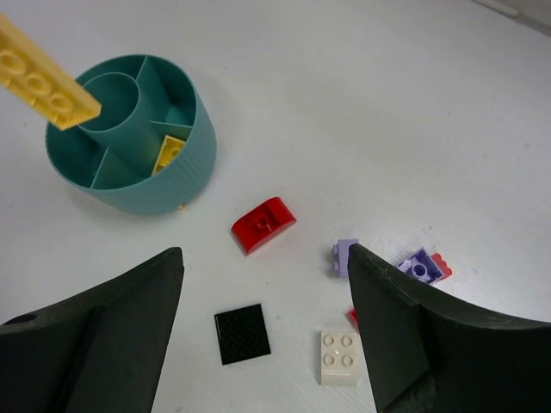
**Question:** If the gripper were to line up with the white brick seen at [340, 356], would it shift left or right?
**Answer:** Confirmed: right.

**Question:** If the gripper were to line up with the black plate seen at [242, 332], would it shift left or right?
**Answer:** Confirmed: left.

**Question:** How much more forward travel do the fingers need to be level with the white brick seen at [340, 356]?
**Answer:** About 10 mm.

